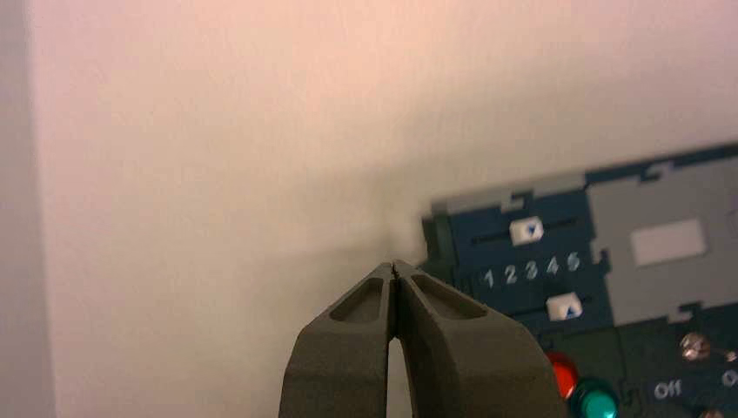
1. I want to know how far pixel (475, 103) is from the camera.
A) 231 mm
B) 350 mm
B) 350 mm
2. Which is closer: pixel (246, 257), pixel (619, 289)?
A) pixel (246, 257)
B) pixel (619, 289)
B) pixel (619, 289)
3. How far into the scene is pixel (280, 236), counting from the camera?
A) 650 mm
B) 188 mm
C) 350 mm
C) 350 mm
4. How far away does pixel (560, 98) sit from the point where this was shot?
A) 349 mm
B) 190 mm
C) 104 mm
A) 349 mm
